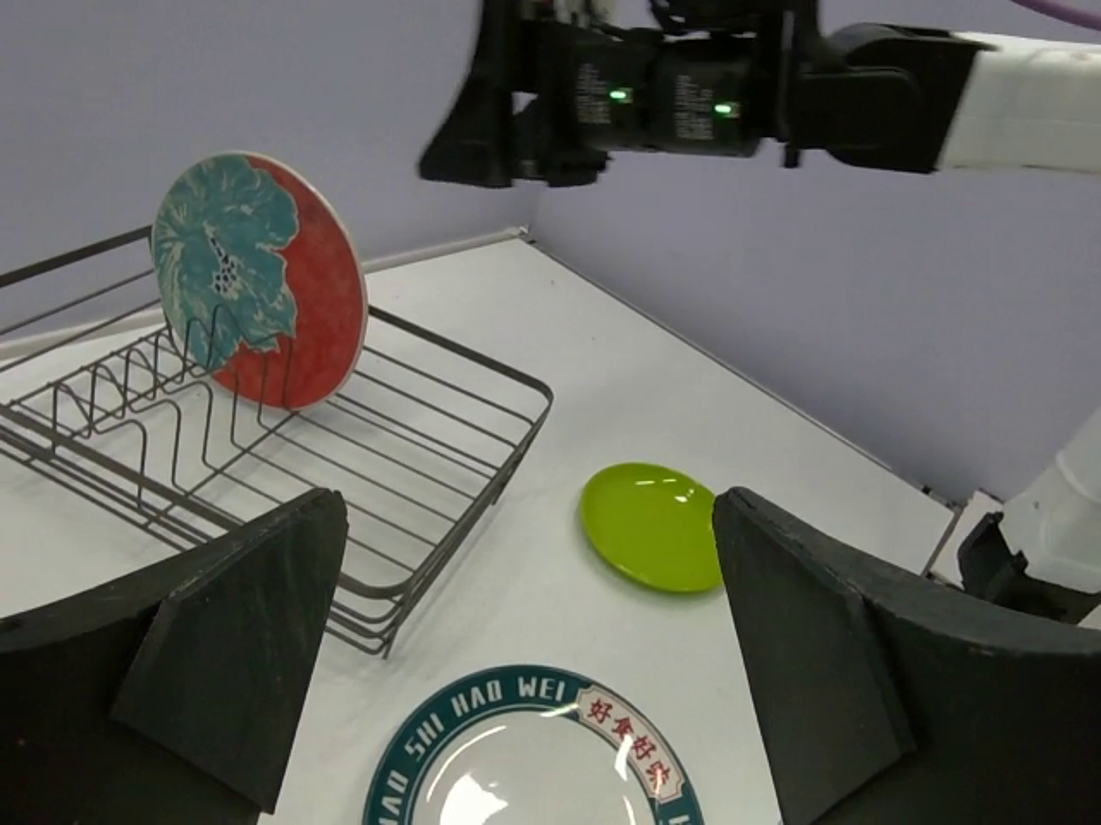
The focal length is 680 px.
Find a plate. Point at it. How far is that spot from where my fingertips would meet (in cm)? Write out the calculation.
Where the fingertips would meet: at (528, 495), depth: about 14.9 cm
Plate: at (522, 743), depth: about 43.6 cm
Ahead = object depth - fingertip depth = 43.6 - 14.9 = 28.7 cm
Right of the fingertips: about -1.6 cm
Down from the fingertips: about 19.3 cm
Total distance = sqrt(ahead^2 + right^2 + down^2) = sqrt(28.7^2 + (-1.6)^2 + 19.3^2) = 34.6 cm
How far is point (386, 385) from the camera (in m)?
0.671
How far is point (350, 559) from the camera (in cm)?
50.9
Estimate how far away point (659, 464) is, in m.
0.670
